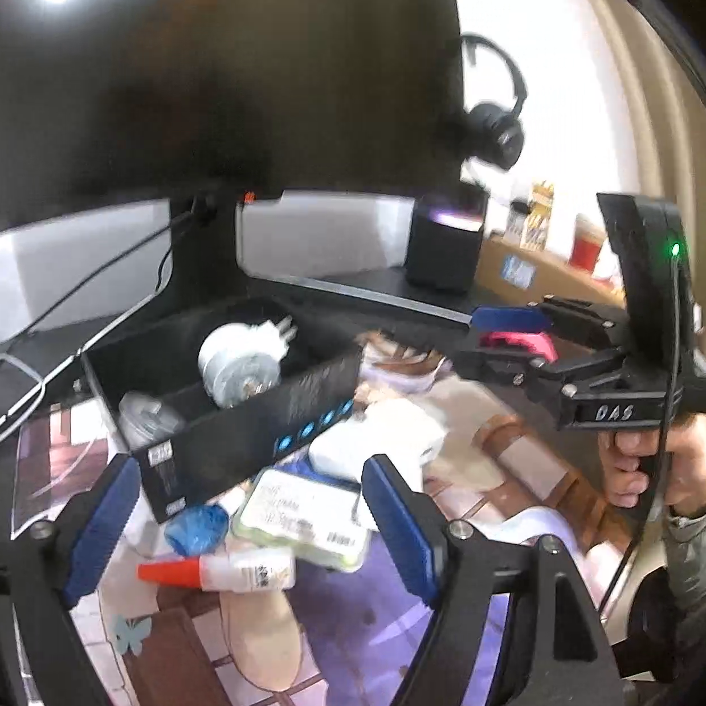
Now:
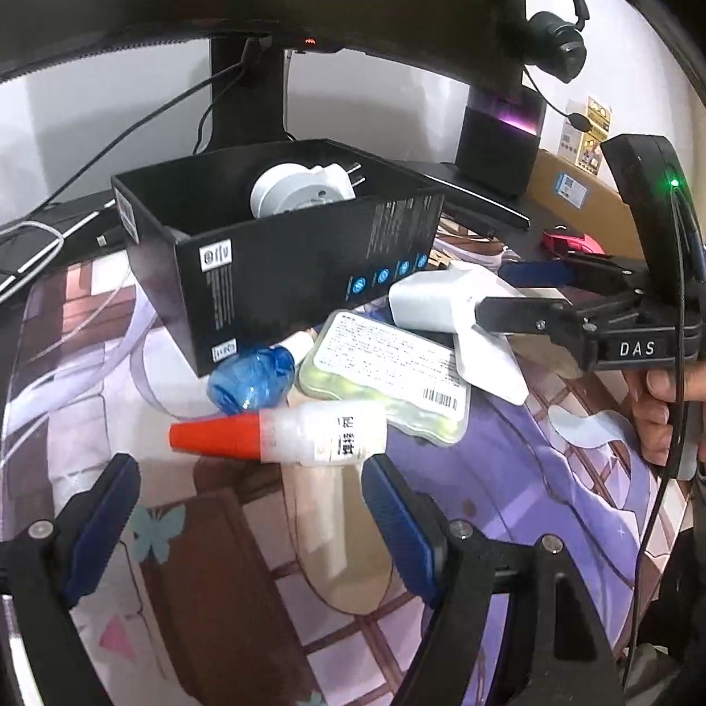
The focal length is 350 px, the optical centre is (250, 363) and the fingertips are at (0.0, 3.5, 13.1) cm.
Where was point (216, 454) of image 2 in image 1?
[171, 584]
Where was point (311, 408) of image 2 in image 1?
[237, 556]
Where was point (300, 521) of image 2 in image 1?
[232, 629]
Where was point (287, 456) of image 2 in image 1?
[221, 587]
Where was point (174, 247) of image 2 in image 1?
[129, 449]
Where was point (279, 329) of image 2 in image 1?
[221, 483]
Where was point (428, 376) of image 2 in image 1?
[333, 522]
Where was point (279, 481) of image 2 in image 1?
[217, 602]
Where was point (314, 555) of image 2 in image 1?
[243, 651]
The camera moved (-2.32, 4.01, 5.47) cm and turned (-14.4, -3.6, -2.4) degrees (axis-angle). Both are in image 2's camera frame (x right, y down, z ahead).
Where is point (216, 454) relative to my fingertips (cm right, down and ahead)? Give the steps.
In image 1: (171, 584)
Lens distortion: too large to triangulate
Depth ≈ 13.2 cm
Right of the camera = (x - centre x) * depth / focal length = (216 - 250) * 13.2 / 350 = -1.3 cm
Down from the camera = (y - centre y) * depth / focal length = (454 - 363) * 13.2 / 350 = 3.4 cm
Offset = (right, down, depth) - fingertips = (-1.3, 3.4, 13.2) - (0.0, 3.5, 13.1) = (-1.3, -0.1, 0.1) cm
Would the fingertips close on that exact spot? yes
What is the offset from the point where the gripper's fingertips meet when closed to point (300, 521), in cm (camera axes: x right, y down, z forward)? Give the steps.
In image 1: (232, 629)
Lens distortion: too large to triangulate
Depth ≈ 12.2 cm
Right of the camera ≈ 1.9 cm
Down from the camera ≈ 6.0 cm
Offset = (right, down, depth) - fingertips = (1.9, 6.0, 12.2) - (0.0, 3.5, 13.1) = (1.9, 2.5, -0.9) cm
Would the fingertips close on that exact spot? no
